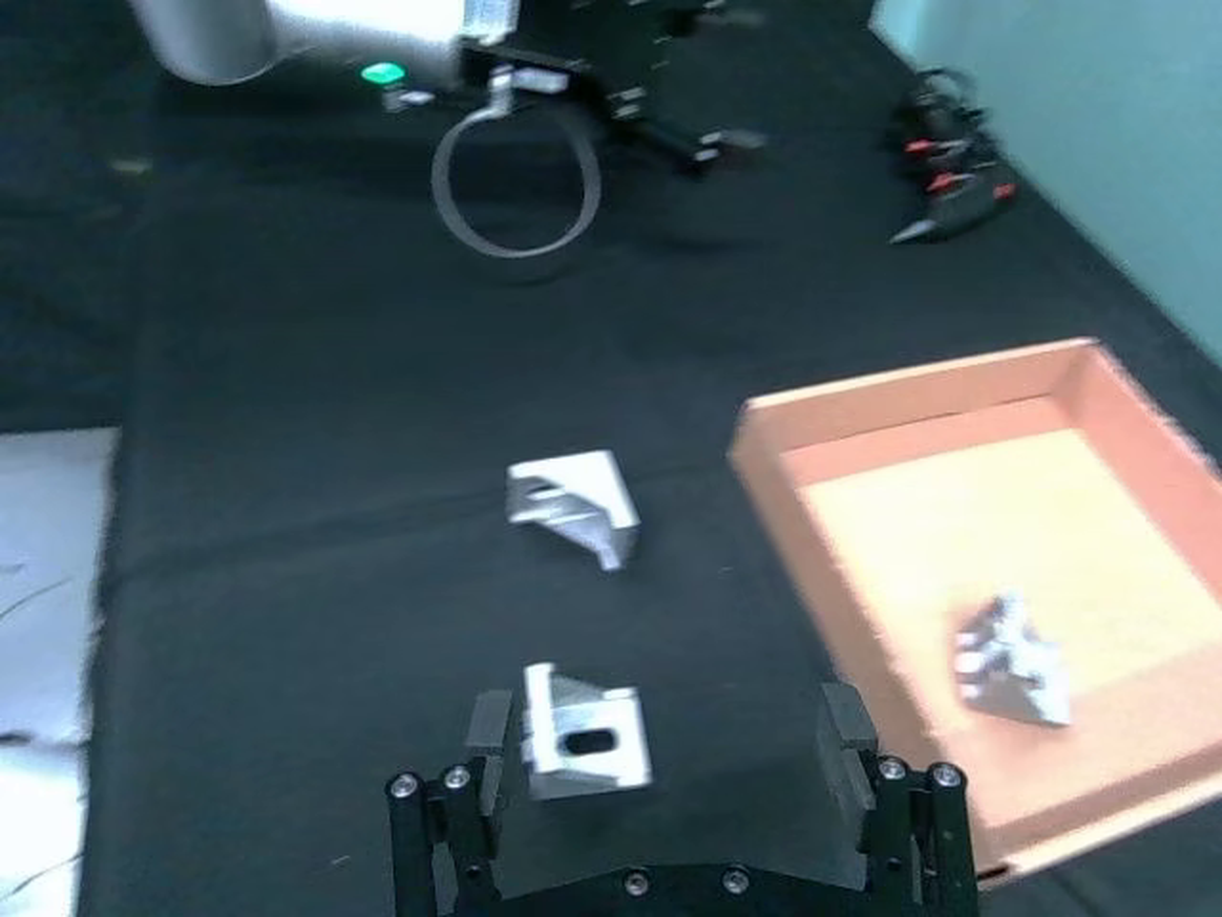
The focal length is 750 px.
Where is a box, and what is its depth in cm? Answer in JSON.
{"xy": [919, 491], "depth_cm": 36.4}
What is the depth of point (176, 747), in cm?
26.0
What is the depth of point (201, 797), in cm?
25.2
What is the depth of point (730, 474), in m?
0.358
